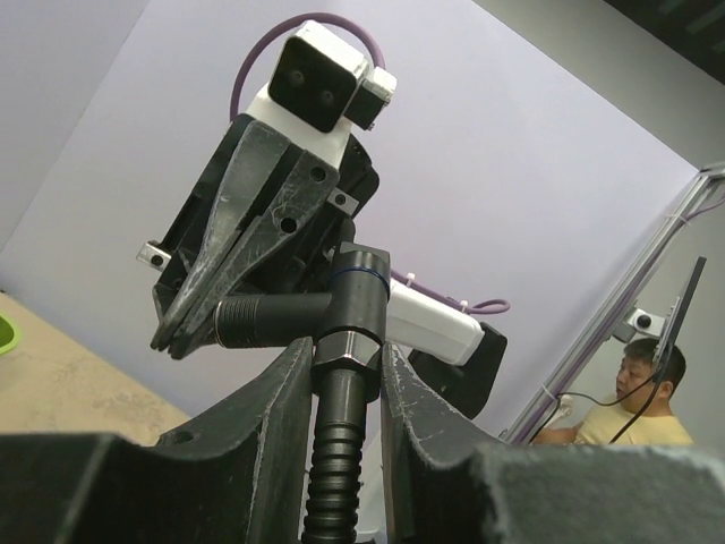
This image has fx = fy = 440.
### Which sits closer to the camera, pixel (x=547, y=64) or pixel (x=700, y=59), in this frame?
Pixel (x=547, y=64)

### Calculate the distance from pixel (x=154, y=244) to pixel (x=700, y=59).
120.1 inches

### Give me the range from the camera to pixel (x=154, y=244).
9.2 inches

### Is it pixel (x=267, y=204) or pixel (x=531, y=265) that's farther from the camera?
Pixel (x=531, y=265)

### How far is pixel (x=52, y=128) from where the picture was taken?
31.3 inches

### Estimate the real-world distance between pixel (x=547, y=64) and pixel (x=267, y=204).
30.0 inches

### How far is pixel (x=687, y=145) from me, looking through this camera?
91.5 inches

